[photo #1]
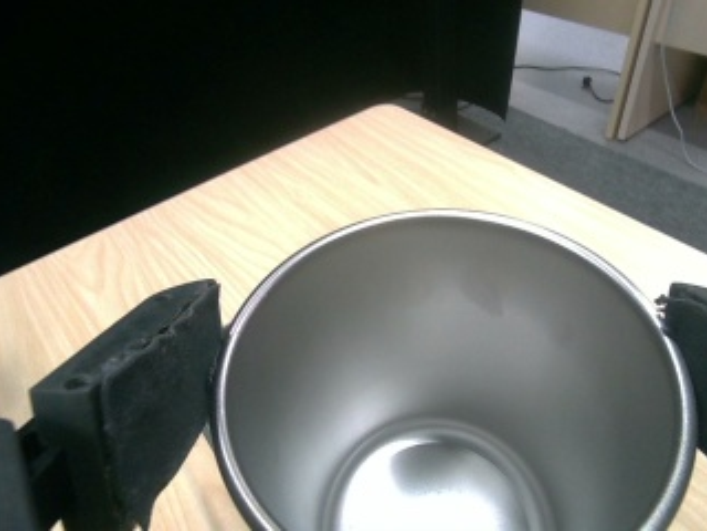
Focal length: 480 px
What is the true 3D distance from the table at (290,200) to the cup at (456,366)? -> 0.347 m
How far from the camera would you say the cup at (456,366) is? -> 0.125 m
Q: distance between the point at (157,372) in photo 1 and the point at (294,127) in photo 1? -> 0.995 m
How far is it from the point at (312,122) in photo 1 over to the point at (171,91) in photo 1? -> 0.321 m
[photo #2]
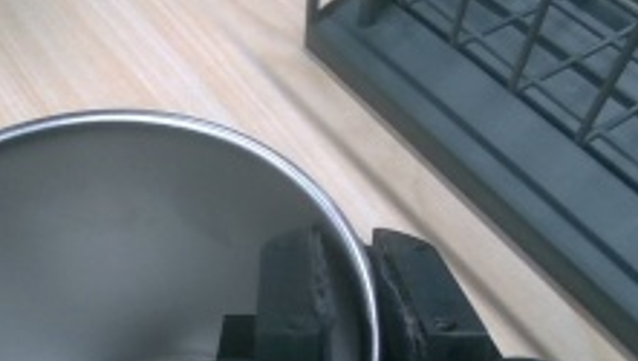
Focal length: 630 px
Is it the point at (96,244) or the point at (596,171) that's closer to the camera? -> the point at (96,244)
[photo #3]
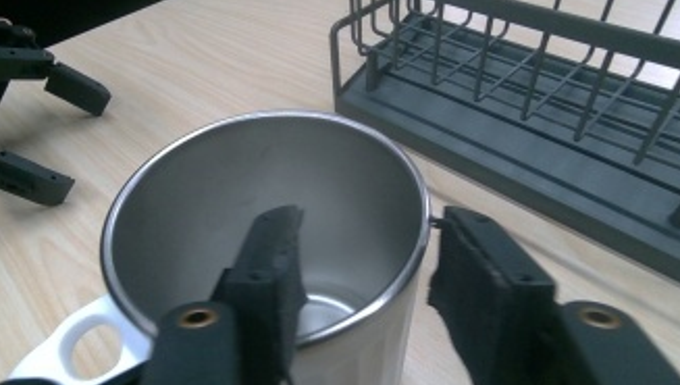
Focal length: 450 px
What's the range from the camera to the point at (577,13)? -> 0.419 m
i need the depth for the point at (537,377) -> 0.072 m
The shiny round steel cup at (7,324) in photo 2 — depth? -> 0.138 m
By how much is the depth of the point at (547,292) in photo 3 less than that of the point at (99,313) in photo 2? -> 0.087 m
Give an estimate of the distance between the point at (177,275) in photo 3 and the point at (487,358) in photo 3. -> 0.100 m
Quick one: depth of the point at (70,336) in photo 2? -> 0.155 m
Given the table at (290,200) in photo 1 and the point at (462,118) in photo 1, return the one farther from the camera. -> the point at (462,118) in photo 1
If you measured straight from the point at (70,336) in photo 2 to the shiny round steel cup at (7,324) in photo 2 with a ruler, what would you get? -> 0.020 m
